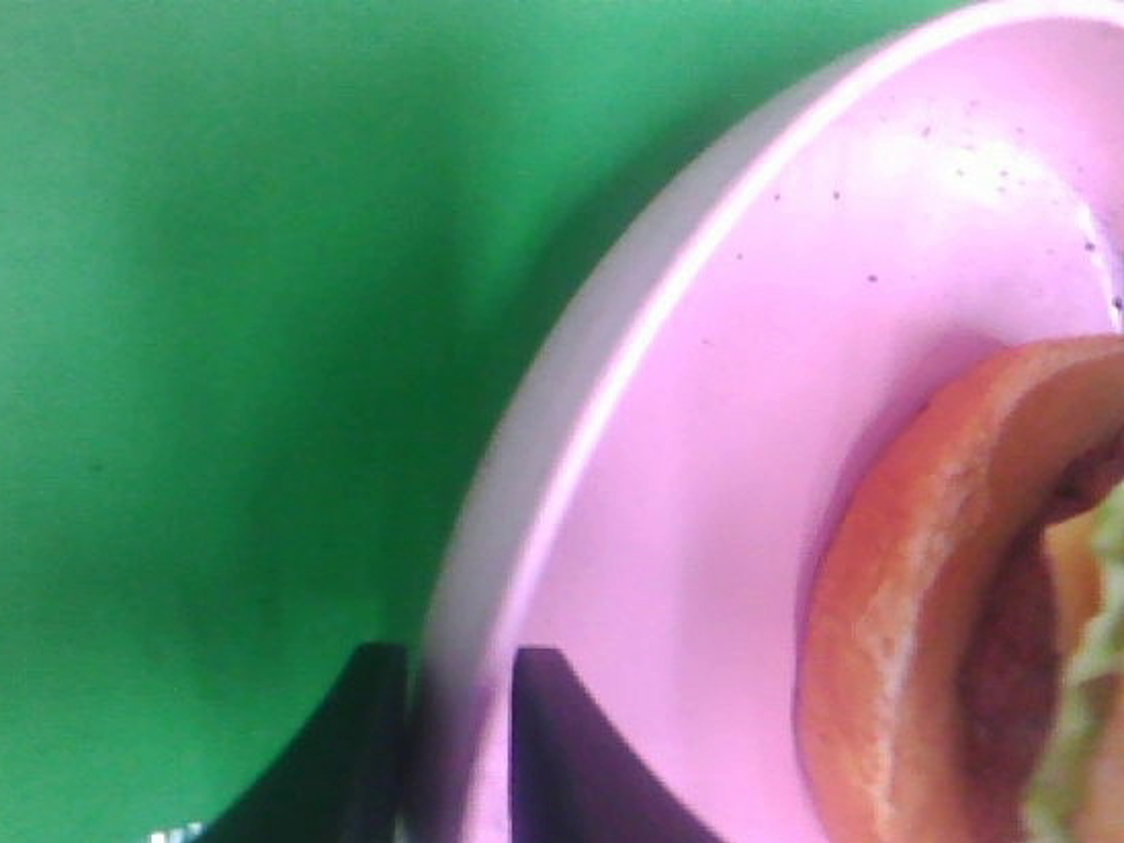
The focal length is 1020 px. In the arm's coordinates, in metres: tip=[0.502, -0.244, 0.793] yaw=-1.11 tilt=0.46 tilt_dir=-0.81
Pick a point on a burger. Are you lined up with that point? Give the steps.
Burger: at (961, 676)
Going straight down, the gripper lands at: (372, 623)
Gap right in the picture ≈ 0.071 m
Gap up in the picture ≈ -0.004 m
Picture right, in the arm's axes = (cos(yaw), sin(yaw)) = (cos(-1.11), sin(-1.11)) = (0.445, -0.896)
Picture up, in the arm's axes = (-sin(yaw), cos(yaw)) = (0.896, 0.445)
Move = gap right · picture right + gap up · picture up = 0.071 · (0.445, -0.896) + (-0.004) · (0.896, 0.445) = (0.028, -0.065) m
New position = tip + move = (0.502, -0.244) + (0.028, -0.065) = (0.530, -0.309) m
Length of the move = √(0.028² + (-0.065)²) = 0.071 m
Lined up (within 0.02 m)? 0.071 ≥ 0.02, so no
